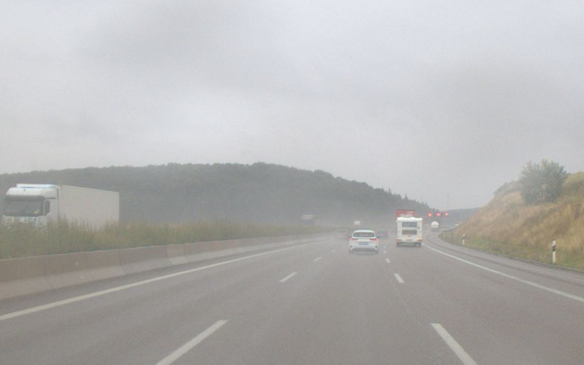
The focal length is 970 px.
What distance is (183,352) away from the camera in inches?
464

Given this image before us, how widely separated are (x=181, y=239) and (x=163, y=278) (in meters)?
14.0

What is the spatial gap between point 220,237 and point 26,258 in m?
31.1

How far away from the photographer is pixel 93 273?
2651 centimetres

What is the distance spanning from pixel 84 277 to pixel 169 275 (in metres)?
5.60

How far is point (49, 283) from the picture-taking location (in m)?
22.7

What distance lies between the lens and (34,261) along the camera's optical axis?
21.9m

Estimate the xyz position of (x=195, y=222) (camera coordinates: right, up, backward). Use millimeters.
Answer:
(-4751, -1919, -48218)

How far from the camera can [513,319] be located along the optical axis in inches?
655

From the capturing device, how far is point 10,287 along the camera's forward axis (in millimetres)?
20249

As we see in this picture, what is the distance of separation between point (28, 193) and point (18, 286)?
1592 inches

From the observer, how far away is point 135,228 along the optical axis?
34.9 meters

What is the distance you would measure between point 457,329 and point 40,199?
157 ft

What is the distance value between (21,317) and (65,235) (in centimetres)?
990

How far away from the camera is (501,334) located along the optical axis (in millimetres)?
14165

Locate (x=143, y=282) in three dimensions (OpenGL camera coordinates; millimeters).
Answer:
(-4076, -2627, -26921)

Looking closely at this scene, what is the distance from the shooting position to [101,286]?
25033 mm

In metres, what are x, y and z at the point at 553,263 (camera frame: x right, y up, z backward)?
(11.86, -3.49, -43.13)
